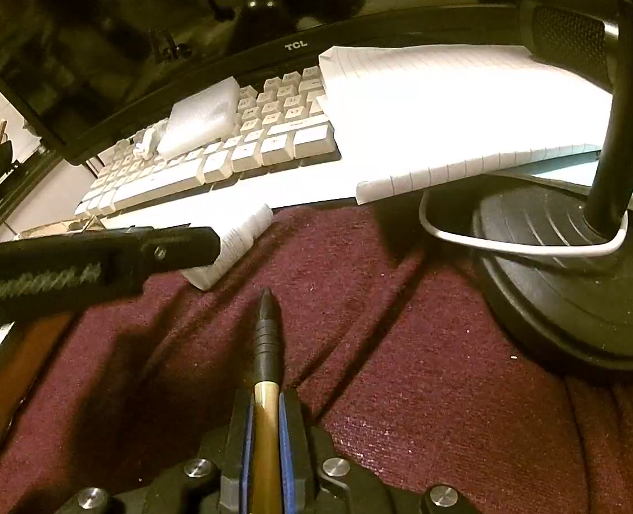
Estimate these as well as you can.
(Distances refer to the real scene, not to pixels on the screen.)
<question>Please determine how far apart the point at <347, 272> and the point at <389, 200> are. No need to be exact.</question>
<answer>About 5 centimeters.</answer>
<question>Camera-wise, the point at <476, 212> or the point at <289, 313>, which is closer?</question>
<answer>The point at <476, 212>.</answer>
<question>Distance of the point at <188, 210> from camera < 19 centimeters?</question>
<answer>No.</answer>
